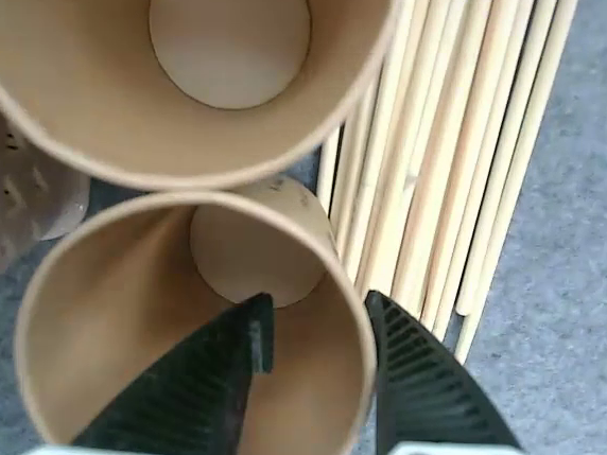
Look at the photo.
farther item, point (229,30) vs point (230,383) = point (229,30)
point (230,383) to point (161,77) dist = 4.2 inches
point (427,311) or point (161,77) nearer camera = point (161,77)
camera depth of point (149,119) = 4.9 inches
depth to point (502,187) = 6.9 inches
